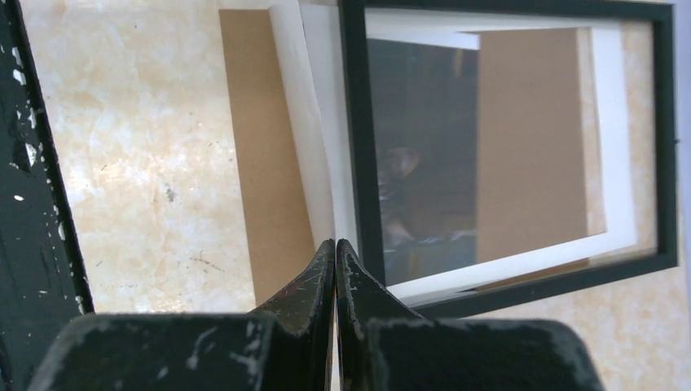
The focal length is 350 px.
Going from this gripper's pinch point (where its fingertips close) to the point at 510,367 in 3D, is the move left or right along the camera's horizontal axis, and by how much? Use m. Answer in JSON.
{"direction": "right", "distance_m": 0.019}

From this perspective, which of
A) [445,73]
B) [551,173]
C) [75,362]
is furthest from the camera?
[551,173]

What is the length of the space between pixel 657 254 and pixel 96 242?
65.5 cm

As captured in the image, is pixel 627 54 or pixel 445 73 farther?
pixel 627 54

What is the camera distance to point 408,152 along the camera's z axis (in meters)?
0.366

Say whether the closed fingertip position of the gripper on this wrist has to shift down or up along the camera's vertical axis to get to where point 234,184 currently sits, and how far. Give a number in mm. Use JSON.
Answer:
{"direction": "up", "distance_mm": 33}

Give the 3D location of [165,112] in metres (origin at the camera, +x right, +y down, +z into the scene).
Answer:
(-0.157, -0.074, 0.304)

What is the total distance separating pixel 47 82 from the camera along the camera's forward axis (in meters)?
0.281

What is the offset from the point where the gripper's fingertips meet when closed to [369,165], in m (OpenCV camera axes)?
(0.027, -0.051, 0.188)

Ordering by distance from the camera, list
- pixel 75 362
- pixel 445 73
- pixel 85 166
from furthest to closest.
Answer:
pixel 445 73 > pixel 85 166 > pixel 75 362

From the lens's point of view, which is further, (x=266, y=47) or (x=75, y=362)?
(x=266, y=47)

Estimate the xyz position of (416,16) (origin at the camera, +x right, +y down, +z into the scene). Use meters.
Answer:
(0.073, -0.187, 0.360)

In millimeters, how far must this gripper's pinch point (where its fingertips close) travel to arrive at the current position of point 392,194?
222

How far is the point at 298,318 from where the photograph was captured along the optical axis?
0.072m

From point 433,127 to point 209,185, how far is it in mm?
231

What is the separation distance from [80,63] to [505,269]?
46.2 centimetres

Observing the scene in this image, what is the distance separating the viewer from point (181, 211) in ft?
1.021

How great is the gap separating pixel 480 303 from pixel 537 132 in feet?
0.683

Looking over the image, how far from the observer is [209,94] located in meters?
0.313

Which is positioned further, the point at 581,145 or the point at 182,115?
the point at 581,145

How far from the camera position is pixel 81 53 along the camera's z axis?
28.6 cm

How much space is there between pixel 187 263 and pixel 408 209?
0.719 feet

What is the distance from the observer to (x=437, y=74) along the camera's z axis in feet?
1.219

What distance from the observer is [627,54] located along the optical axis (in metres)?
0.441

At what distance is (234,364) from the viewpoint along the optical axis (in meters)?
0.031

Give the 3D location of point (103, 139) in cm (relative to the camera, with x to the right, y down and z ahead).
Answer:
(-20.3, -4.9, 29.3)

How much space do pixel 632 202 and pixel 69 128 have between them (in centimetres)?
62.7
